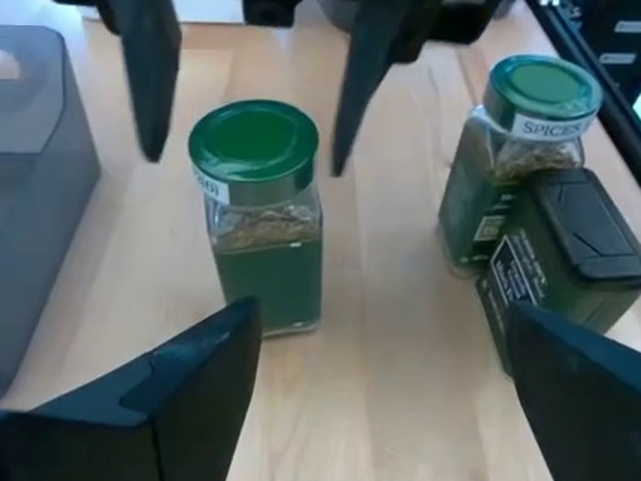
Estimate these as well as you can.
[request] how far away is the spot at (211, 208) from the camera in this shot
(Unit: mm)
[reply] about 176 mm
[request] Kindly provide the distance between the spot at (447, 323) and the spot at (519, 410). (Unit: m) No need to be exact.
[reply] about 0.05 m
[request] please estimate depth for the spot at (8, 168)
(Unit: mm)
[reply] about 313 mm
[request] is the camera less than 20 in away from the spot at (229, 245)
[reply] yes
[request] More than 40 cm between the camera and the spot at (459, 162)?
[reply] no
